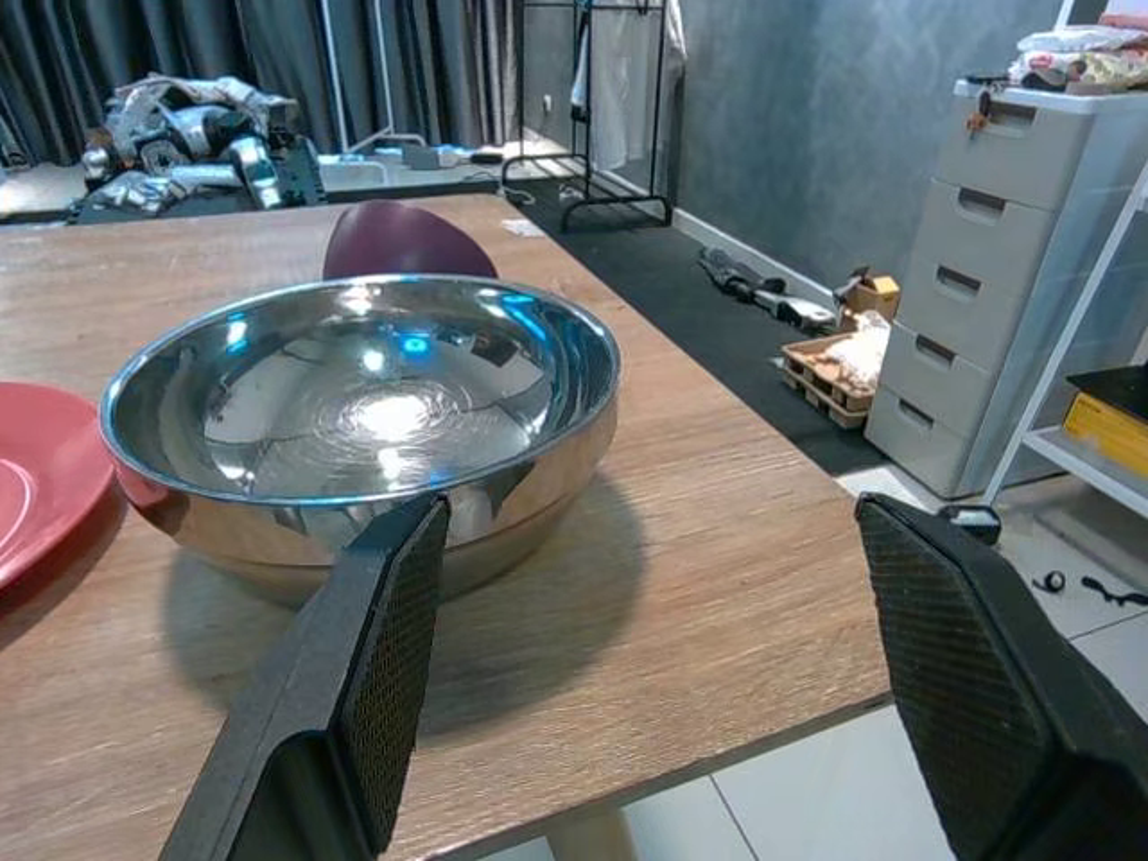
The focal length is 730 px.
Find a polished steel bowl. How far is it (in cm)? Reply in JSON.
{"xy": [305, 408], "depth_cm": 27.2}
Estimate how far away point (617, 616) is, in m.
0.23
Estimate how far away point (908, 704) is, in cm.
9.1
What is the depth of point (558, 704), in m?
0.20
